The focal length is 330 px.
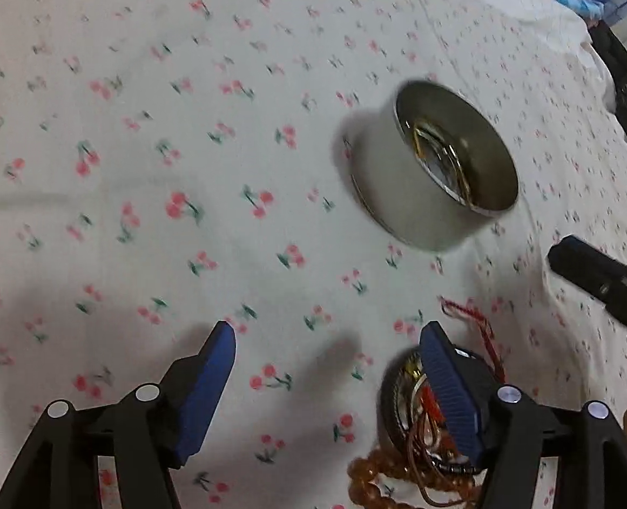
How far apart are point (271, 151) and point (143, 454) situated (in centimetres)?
14.8

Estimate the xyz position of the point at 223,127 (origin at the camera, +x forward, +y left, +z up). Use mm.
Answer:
(161, 47, 66)

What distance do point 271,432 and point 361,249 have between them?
3.86 inches

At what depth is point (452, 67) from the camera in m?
0.27

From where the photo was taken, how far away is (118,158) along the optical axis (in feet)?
0.45

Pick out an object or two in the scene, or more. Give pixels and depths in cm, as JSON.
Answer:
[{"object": "amber beads", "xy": [397, 495], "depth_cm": 12.8}, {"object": "small dark dish", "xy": [403, 403], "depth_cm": 14.7}, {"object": "cherry-print sheet", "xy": [111, 160], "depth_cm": 13.7}, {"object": "round tin", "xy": [427, 174], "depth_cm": 14.4}]

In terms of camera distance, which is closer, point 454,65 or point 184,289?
point 184,289

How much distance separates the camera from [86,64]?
0.449 ft

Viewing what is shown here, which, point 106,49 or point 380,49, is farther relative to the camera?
point 380,49

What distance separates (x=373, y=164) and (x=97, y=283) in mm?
148

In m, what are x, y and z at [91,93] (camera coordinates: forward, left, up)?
(0.137, 0.123, 0.087)

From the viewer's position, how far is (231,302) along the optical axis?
0.14 m

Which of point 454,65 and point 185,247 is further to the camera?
point 454,65

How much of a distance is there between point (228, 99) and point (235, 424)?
16.3 cm

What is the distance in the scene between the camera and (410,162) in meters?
0.15

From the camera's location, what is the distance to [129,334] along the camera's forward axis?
4.80 inches

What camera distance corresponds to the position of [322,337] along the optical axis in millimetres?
148

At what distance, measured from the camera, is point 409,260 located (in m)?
0.18
